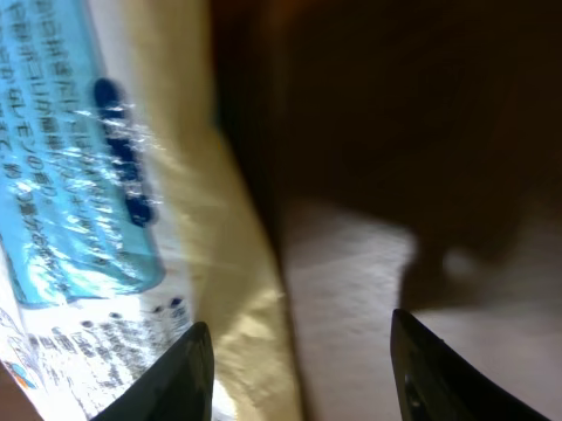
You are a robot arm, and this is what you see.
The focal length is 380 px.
**Estimate the camera's range to the spot at (543, 153). Measure in m.**
0.074

**Estimate the camera's range to the spot at (370, 354). Measure in m.**
0.110

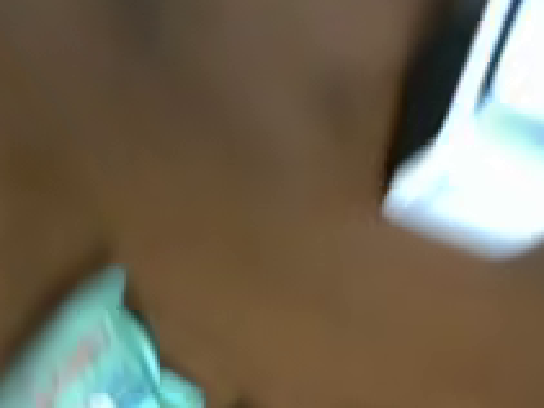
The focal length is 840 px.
**Estimate the camera's range to the spot at (328, 339). Measure in m.**
0.415

**Estimate the camera's range to the spot at (109, 99). Measure in m.**
0.398

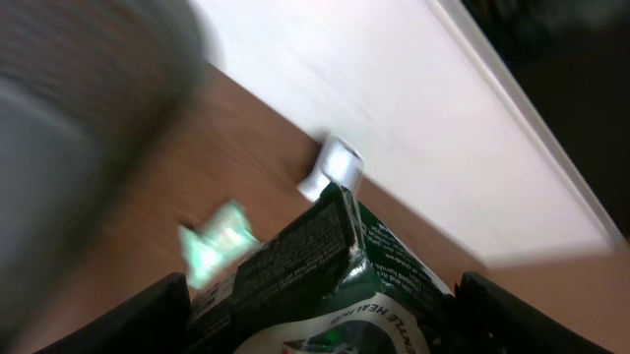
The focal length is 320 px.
**Estimate the camera's range to the spot at (32, 248). Measure in m.**
0.358

**Estimate the camera's range to the spot at (544, 139). Measure in m.**
0.618

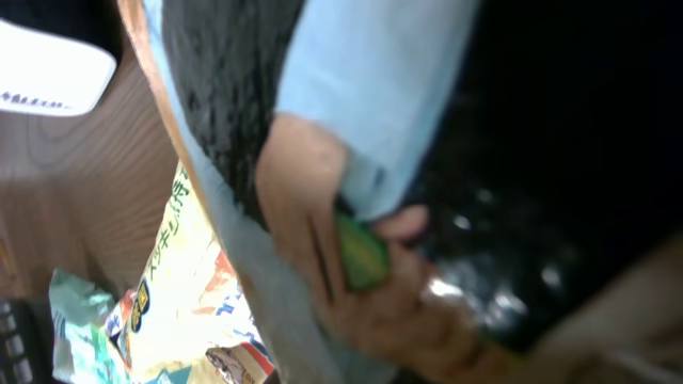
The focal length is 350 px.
**Estimate the camera's range to the spot at (90, 196). Measure in m.**
0.279

**Estimate the camera's range to the spot at (133, 144). Measure in m.**
0.204

